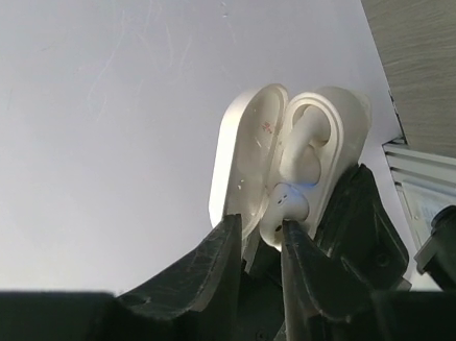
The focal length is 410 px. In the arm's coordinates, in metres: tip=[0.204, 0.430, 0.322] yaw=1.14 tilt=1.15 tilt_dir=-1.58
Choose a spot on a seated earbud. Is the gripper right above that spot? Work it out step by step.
Seated earbud: at (288, 204)
Going straight down, the gripper lands at: (273, 225)
Gap right in the picture ≈ -0.003 m
Gap up in the picture ≈ 0.006 m
Picture right, in the arm's axes = (cos(yaw), sin(yaw)) = (cos(1.14), sin(1.14)) = (0.418, 0.909)
Picture up, in the arm's axes = (-sin(yaw), cos(yaw)) = (-0.909, 0.418)
Move = gap right · picture right + gap up · picture up = -0.003 · (0.418, 0.909) + 0.006 · (-0.909, 0.418) = (-0.007, 0.000) m
Target = tip + move = (0.204, 0.430) + (-0.007, 0.000) = (0.197, 0.430) m
Length of the move = √((-0.007)² + 0.000²) = 0.007 m
Lined up (within 0.02 m)? 0.007 < 0.02, so yes
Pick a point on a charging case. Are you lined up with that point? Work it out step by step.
Charging case: at (260, 120)
Going straight down, the gripper lands at: (273, 225)
Gap right in the picture ≈ -0.032 m
Gap up in the picture ≈ 0.018 m
Picture right, in the arm's axes = (cos(yaw), sin(yaw)) = (cos(1.14), sin(1.14)) = (0.418, 0.909)
Picture up, in the arm's axes = (-sin(yaw), cos(yaw)) = (-0.909, 0.418)
Move = gap right · picture right + gap up · picture up = -0.032 · (0.418, 0.909) + 0.018 · (-0.909, 0.418) = (-0.030, -0.022) m
Target = tip + move = (0.204, 0.430) + (-0.030, -0.022) = (0.174, 0.408) m
Length of the move = √((-0.030)² + (-0.022)²) = 0.037 m
Lined up (within 0.02 m)? 0.037 ≥ 0.02, so no
